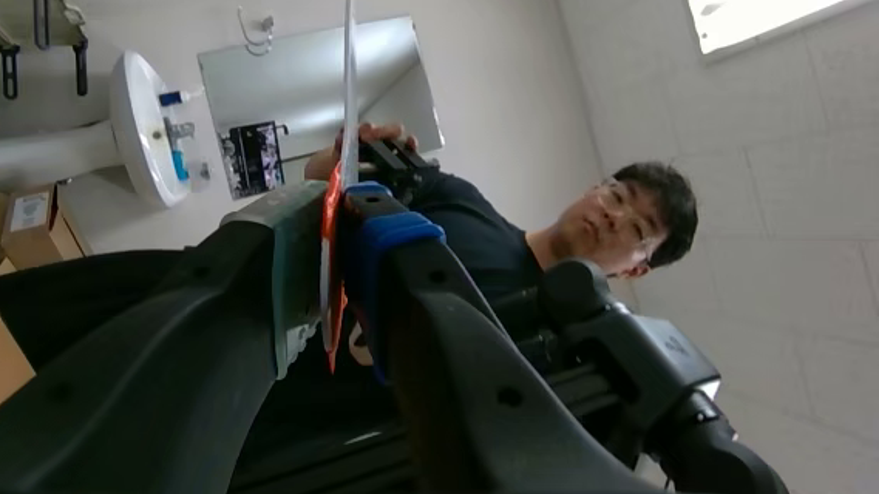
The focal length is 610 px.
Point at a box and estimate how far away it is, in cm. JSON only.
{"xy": [39, 235], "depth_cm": 191.8}
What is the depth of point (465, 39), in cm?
244.6
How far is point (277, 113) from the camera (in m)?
2.510
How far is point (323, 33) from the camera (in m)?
2.416
